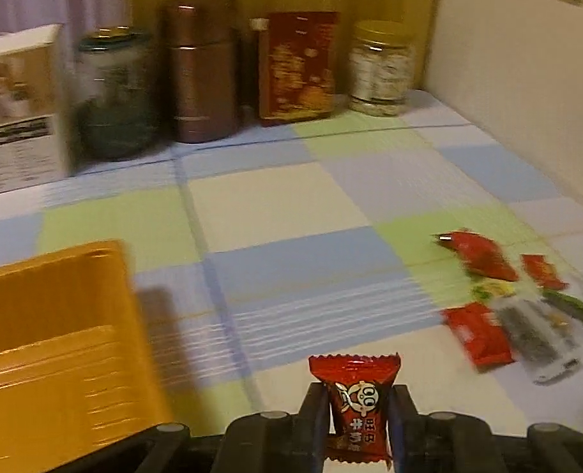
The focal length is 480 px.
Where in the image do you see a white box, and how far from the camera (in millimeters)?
(13,111), 496 millimeters

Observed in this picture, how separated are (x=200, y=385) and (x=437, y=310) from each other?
0.680ft

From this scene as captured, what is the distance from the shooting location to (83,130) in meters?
0.588

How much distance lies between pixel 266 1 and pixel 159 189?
33.7 cm

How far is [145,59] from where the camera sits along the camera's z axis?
0.572 metres

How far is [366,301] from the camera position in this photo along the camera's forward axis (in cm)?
40.5

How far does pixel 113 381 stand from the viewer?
33.3cm

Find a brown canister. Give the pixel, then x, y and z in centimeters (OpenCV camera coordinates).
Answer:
(201, 67), at (-12.2, -22.2, 59.3)

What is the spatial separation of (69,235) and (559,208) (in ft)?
1.904

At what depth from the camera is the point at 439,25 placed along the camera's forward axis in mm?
761

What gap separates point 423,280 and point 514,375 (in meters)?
0.126

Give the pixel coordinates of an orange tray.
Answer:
(9, 385)

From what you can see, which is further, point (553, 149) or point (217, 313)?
point (553, 149)

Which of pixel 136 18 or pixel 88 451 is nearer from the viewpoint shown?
pixel 88 451

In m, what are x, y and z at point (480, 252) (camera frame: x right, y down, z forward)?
(0.171, 0.013, 0.410)

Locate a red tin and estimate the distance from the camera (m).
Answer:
(300, 67), 0.645 m

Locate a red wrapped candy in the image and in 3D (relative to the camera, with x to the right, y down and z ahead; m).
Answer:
(357, 408), at (0.020, 0.053, 0.139)

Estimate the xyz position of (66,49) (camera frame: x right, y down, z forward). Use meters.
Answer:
(-0.296, -0.244, 0.536)

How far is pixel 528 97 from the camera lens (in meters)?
0.606

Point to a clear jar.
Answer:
(381, 70)

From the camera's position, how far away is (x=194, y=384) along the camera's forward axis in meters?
0.336

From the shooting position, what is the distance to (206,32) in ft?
1.875

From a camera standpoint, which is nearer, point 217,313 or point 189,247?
point 217,313
